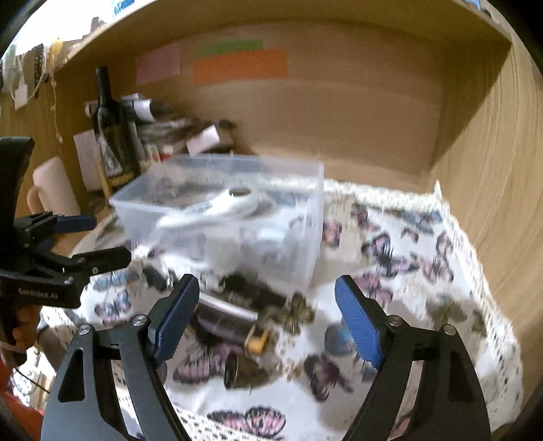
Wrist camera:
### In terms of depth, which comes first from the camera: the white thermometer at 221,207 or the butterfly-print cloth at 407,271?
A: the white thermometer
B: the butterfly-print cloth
B

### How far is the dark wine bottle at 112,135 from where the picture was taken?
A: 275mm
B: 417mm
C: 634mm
A

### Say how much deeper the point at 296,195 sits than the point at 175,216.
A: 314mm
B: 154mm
B

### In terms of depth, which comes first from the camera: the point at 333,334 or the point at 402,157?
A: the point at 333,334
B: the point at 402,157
A

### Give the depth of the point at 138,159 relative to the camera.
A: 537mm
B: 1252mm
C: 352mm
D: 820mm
C

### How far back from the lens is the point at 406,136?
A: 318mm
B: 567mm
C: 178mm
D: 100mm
A

